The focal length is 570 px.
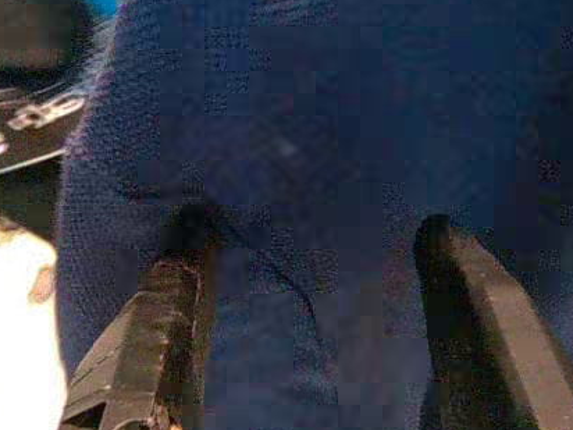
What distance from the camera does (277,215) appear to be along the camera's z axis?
0.099 metres

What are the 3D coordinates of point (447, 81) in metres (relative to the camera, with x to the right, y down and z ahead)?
(0.027, -0.023, 0.096)

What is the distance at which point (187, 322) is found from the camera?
0.078 m

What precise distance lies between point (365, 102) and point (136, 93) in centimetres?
3.7

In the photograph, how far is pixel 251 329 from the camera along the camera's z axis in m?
0.121

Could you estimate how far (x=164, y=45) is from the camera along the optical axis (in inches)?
2.86

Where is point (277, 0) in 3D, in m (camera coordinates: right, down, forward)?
(-0.001, -0.029, 0.074)

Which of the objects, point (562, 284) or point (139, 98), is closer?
point (139, 98)

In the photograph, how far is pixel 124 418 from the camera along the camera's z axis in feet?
0.209

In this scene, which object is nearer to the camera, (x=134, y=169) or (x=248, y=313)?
(x=134, y=169)

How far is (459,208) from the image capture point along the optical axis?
0.112 meters

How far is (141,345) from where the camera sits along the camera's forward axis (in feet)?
0.235

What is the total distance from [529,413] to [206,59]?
5.9 cm

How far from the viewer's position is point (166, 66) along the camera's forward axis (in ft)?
0.245

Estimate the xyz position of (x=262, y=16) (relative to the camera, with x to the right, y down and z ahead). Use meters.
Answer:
(-0.003, -0.027, 0.075)

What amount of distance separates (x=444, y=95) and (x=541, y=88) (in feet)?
0.056

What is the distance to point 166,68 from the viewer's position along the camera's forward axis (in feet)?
0.246

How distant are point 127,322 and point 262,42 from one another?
0.042 meters

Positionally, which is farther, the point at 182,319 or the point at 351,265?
the point at 351,265

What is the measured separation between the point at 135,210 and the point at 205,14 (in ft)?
0.110

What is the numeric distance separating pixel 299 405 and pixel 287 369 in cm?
1.5
